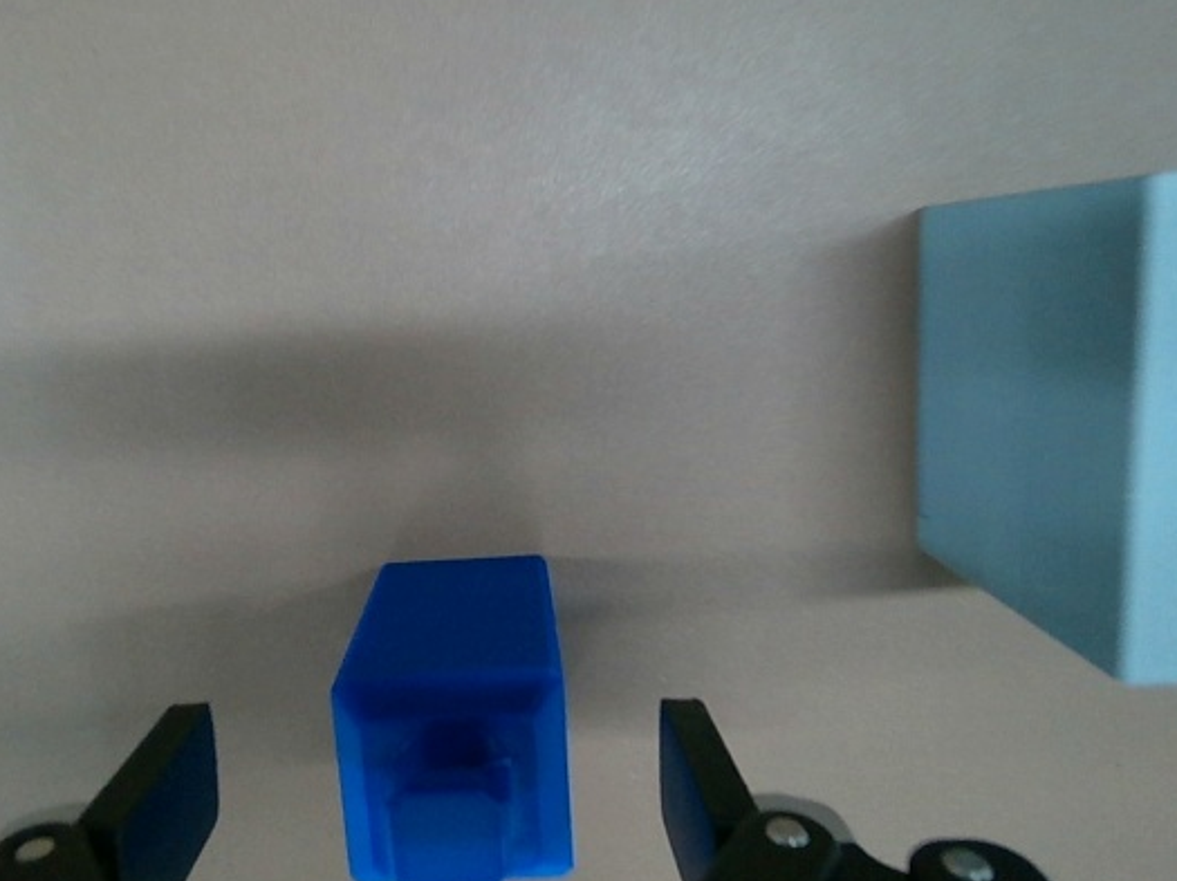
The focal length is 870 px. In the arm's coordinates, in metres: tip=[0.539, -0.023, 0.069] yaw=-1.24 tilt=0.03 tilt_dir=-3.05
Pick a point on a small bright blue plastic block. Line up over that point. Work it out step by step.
Small bright blue plastic block: pixel (456, 722)
Spot straight below the gripper: (448, 677)
Offset right in the picture ≈ 0.001 m
Offset up in the picture ≈ -0.008 m
Picture right, in the arm's axes = (cos(yaw), sin(yaw)) = (cos(-1.24), sin(-1.24)) = (0.325, -0.946)
Picture up, in the arm's axes = (-sin(yaw), cos(yaw)) = (0.946, 0.325)
Move = offset right * picture right + offset up * picture up = 0.001 * (0.325, -0.946) + (-0.008) * (0.946, 0.325) = (-0.007, -0.004) m
New position = tip + move = (0.539, -0.023) + (-0.007, -0.004) = (0.532, -0.027) m
Length of the move = sqrt((-0.007)^2 + (-0.004)^2) = 0.008 m
Already lined up (within 0.02 m)? 0.008 < 0.02, so yes
